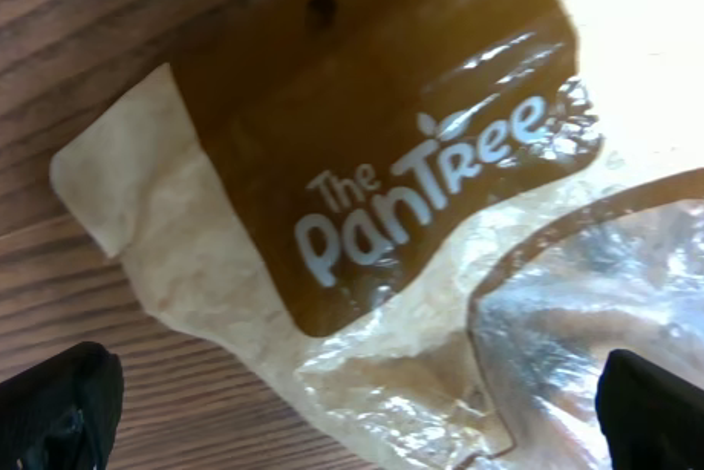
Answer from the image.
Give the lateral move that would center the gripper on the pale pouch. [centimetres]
right 1.2 centimetres

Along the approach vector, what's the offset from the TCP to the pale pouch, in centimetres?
1.3 centimetres

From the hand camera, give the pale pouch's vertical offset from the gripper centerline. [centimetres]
up 3.2 centimetres

